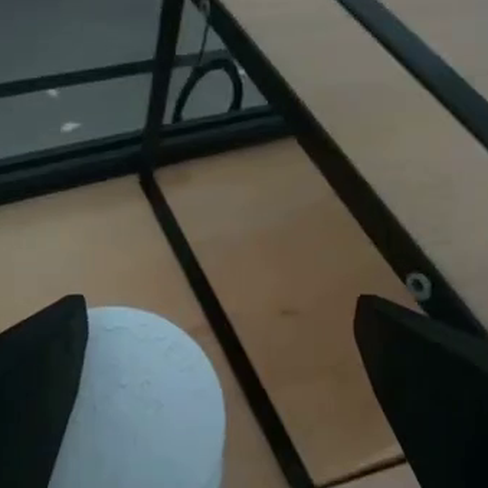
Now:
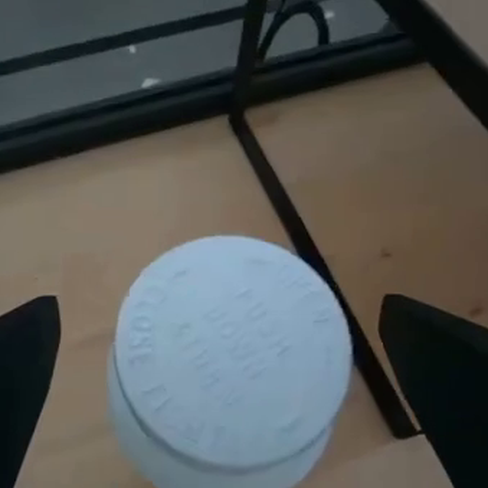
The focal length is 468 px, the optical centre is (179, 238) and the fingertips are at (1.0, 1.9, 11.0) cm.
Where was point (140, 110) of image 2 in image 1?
[52, 167]
